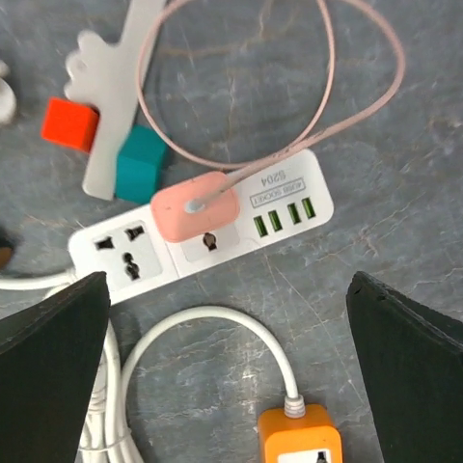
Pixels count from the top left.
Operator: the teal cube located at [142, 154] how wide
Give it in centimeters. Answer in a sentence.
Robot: The physical width of the teal cube located at [142, 154] comes out to 2.7 cm.
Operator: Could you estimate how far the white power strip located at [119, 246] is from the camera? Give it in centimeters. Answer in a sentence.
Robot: The white power strip located at [119, 246] lies at roughly 24.8 cm from the camera.
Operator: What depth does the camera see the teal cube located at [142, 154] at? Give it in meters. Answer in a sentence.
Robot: The estimated depth of the teal cube located at [142, 154] from the camera is 0.256 m.
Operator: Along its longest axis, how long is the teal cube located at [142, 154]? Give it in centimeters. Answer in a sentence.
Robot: At its longest, the teal cube located at [142, 154] measures roughly 4.8 cm.
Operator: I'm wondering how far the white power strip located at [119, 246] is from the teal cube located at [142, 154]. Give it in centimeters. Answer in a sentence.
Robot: A straight line from the teal cube located at [142, 154] to the white power strip located at [119, 246] would be 5.8 cm long.
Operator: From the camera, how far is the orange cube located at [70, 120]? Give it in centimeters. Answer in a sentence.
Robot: Along the camera's viewing axis, the orange cube located at [70, 120] is 24.9 cm out.
